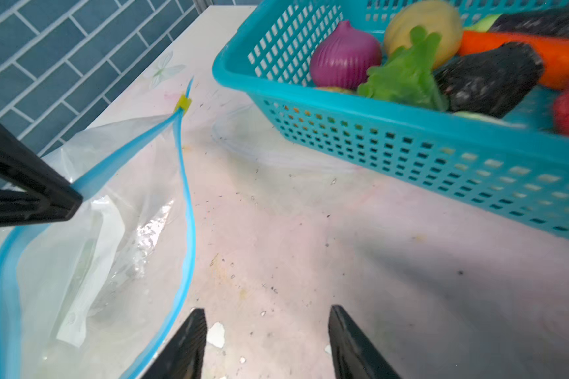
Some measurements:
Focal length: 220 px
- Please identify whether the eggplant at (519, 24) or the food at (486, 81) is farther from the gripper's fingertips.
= eggplant
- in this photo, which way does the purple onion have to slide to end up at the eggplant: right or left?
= right
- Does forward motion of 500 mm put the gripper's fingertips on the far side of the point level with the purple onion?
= yes
